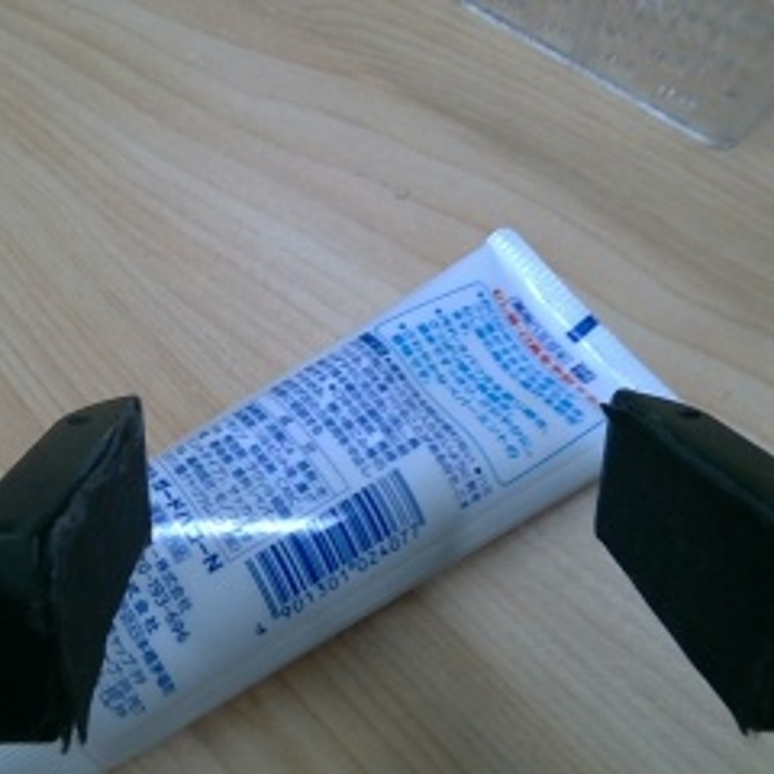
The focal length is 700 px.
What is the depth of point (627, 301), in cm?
16.9
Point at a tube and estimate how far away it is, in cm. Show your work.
Pixel: (395, 436)
Opposite edges: (217, 416), (352, 621)
Span in pixels = sqrt((352 - 217)^2 + (621 - 416)^2) = 245 px
True span: about 4.4 cm
Distance from the camera = focal length * true span / span in pixels = 700 * 4.4 / 245 = 12.6 cm
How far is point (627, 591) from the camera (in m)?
0.140
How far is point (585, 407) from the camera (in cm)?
14.3
